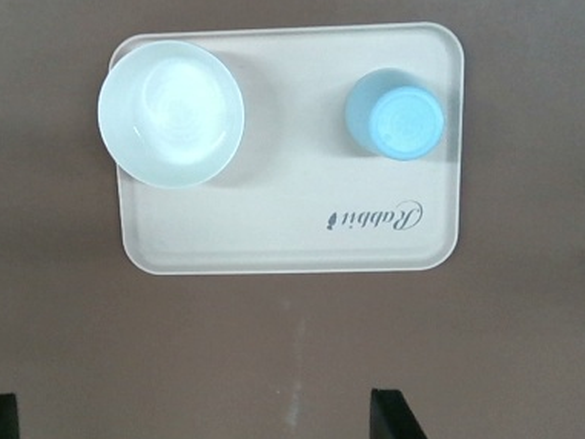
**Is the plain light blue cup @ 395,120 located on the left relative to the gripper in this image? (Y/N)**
N

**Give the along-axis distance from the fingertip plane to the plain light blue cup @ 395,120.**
about 0.271 metres

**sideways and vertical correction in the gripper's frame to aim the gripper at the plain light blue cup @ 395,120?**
0.125 metres to the right, then 0.079 metres up

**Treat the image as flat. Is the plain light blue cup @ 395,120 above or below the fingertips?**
above

